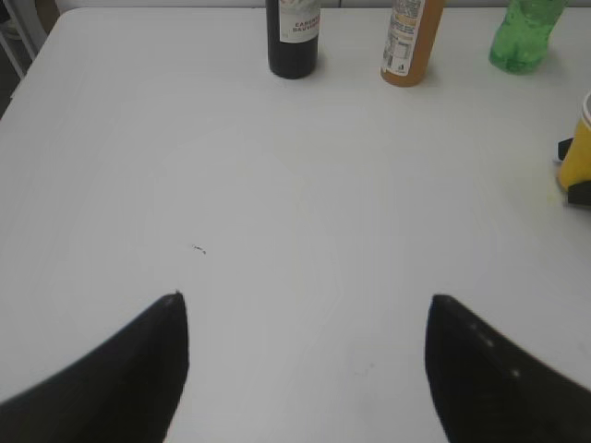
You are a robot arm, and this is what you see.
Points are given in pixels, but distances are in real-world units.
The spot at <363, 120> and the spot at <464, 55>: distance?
19.5 cm.

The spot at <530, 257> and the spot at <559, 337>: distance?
7.0 cm.

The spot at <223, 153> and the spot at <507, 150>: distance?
29.1 cm.

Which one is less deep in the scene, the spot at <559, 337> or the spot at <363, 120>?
The spot at <559, 337>.

